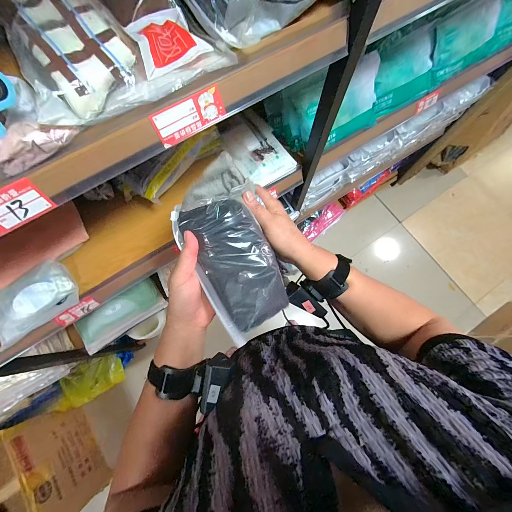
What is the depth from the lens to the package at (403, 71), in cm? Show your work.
Edge pixels: (431, 24), (377, 119)
Real size parallel to the image plane: about 29.5 cm
Size in the image = sqrt((431 - 377)^2 + (119 - 24)^2) = 109 px
Focal length: about 240 px
Distance from the camera = focal length * real size / size in the image = 240 * 29.5 / 109 = 65.0 cm
